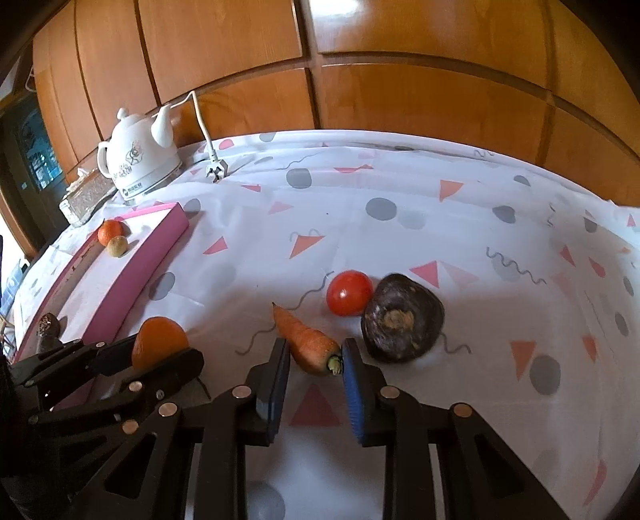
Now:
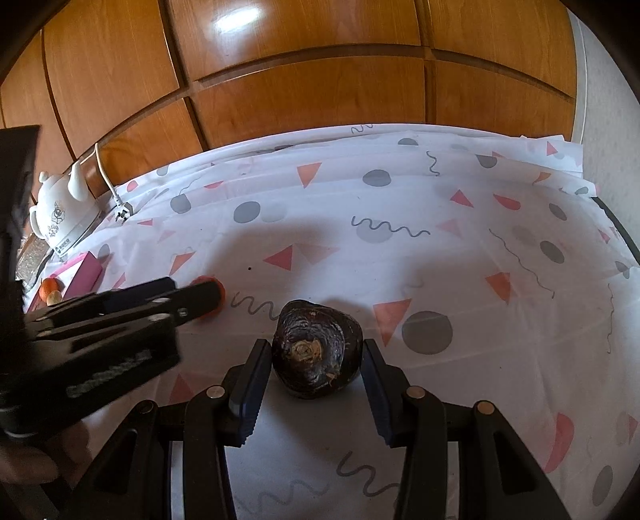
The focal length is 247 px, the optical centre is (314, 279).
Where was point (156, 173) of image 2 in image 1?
[259, 137]
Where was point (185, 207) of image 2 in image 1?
[304, 183]
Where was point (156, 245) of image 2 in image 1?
[267, 216]
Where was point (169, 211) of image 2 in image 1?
[282, 181]
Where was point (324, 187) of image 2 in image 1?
[459, 207]
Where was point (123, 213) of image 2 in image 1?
[216, 170]
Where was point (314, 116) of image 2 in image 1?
[439, 127]
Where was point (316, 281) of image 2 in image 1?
[463, 306]
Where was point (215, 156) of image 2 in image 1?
[329, 137]
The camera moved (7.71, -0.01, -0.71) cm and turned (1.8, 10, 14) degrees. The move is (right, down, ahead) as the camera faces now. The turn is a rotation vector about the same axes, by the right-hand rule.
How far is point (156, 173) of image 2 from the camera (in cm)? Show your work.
Same point in image 1: (259, 137)
Lens distortion: too large to triangulate
Depth by eye ≈ 34.6 cm
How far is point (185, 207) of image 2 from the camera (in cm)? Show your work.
Same point in image 1: (304, 183)
Lens distortion: too large to triangulate
Depth by eye ≈ 26.3 cm
